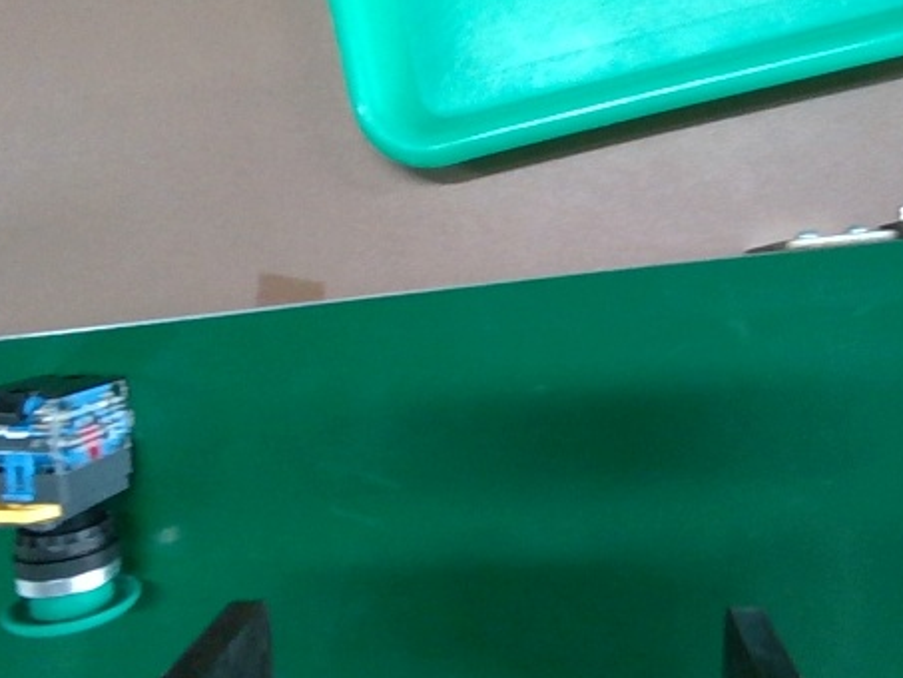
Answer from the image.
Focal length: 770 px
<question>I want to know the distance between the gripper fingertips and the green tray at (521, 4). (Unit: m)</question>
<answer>0.235 m</answer>
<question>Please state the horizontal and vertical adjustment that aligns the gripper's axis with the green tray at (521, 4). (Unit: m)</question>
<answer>left: 0.001 m, up: 0.175 m</answer>
